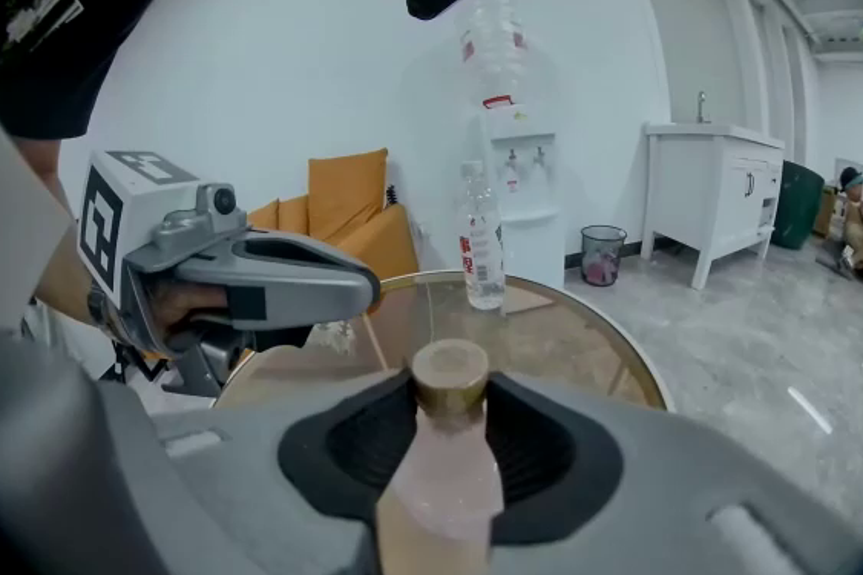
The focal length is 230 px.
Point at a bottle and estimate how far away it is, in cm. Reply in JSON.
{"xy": [480, 243], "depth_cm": 33.3}
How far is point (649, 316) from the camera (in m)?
0.88
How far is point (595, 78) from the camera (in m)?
0.93
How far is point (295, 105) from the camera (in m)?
0.96
